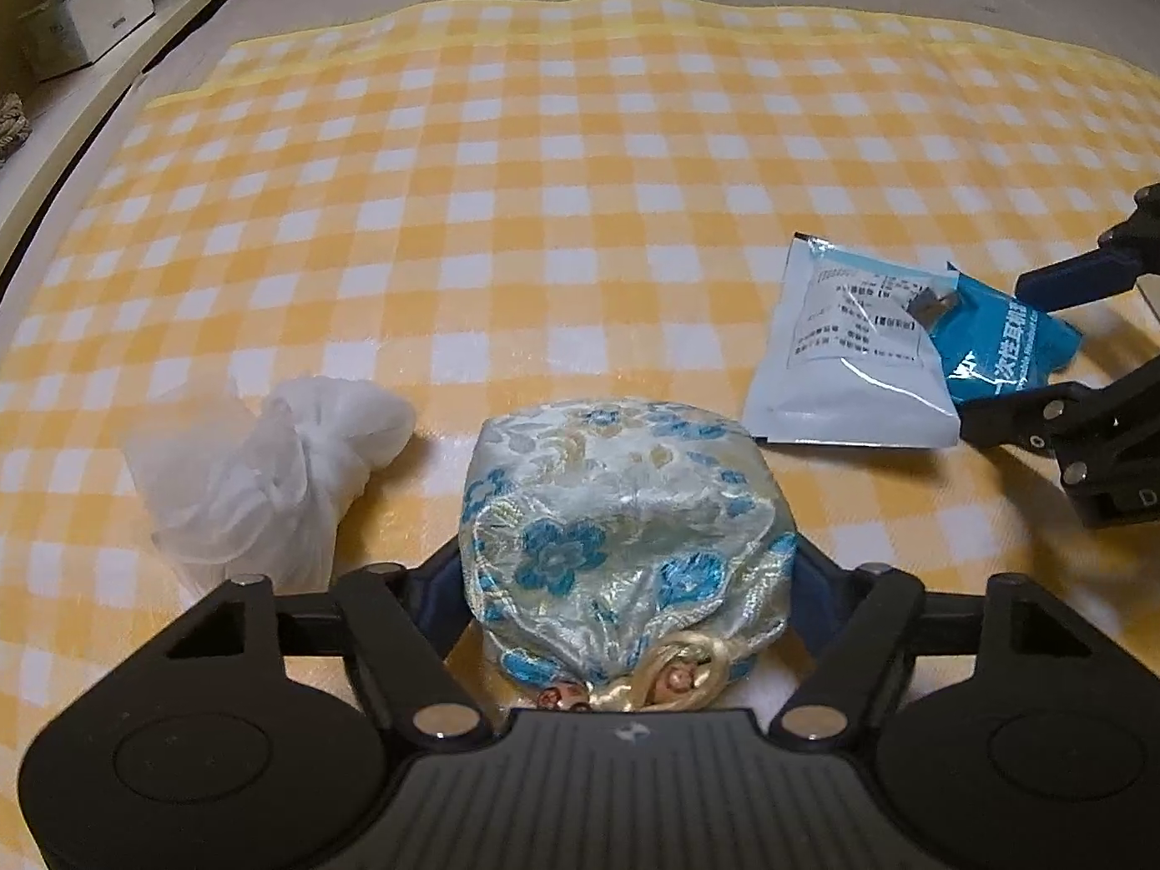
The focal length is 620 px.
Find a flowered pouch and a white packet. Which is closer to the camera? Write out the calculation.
Flowered pouch: pixel (615, 524), depth ≈ 12.2 cm
White packet: pixel (851, 370), depth ≈ 18.7 cm
Comparison: 12.2 < 18.7
Answer: flowered pouch
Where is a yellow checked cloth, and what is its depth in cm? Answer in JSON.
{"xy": [481, 208], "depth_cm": 24.6}
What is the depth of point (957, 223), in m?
0.257
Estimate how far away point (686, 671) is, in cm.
11.5
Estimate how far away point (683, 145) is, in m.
0.279
